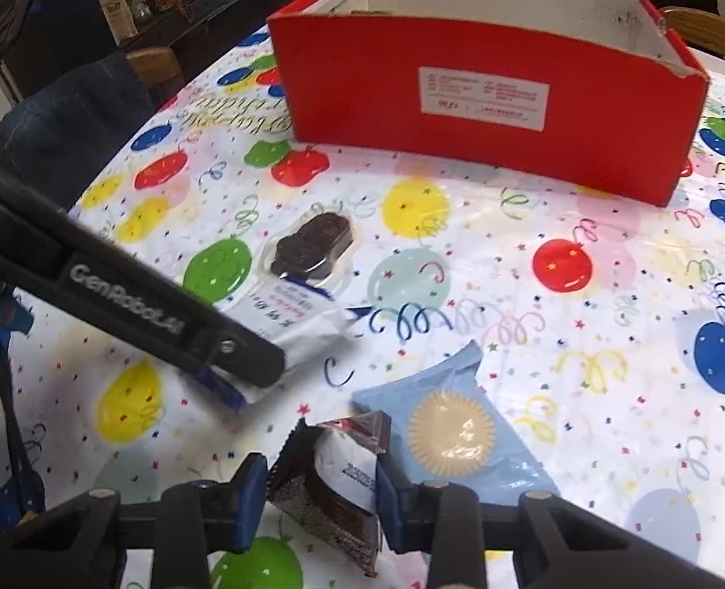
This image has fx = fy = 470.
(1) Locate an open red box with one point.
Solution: (x=482, y=107)
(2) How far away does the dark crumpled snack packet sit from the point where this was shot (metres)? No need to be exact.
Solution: The camera depth at the dark crumpled snack packet is 0.12 m.
